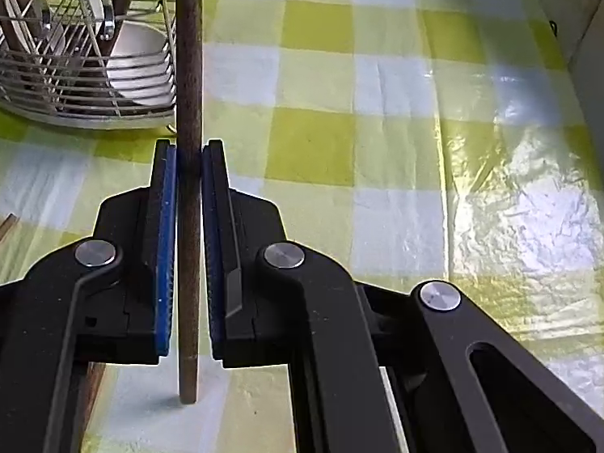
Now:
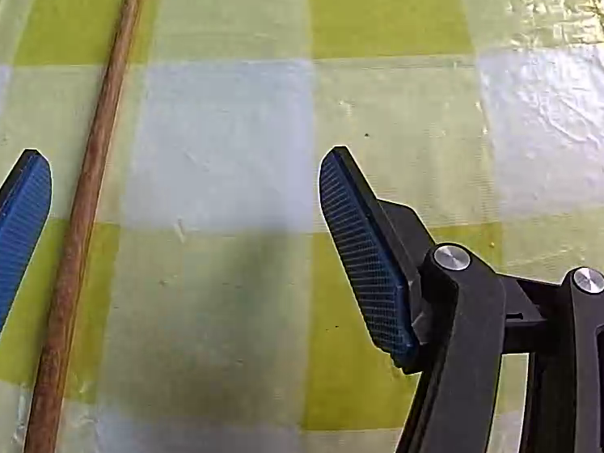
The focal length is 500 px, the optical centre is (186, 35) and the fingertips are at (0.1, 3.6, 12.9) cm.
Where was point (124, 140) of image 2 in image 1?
[101, 408]
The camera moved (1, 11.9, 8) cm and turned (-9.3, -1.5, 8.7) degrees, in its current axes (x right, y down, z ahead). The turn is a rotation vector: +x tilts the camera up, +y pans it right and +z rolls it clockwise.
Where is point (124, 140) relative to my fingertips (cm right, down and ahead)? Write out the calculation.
Match in image 1: (101, 408)
Lens distortion: too large to triangulate
Depth by eye: about 16.3 cm
Right of the camera = (x - centre x) * depth / focal length = (124 - 186) * 16.3 / 500 = -2.0 cm
Down from the camera = (y - centre y) * depth / focal length = (140 - 35) * 16.3 / 500 = 3.4 cm
From the fingertips = (right, down, depth) - fingertips = (-2.0, 3.4, 16.3) - (0.1, 3.6, 12.9) = (-2.1, -0.2, 3.4) cm
If I closed now, would that point be between the fingertips? no
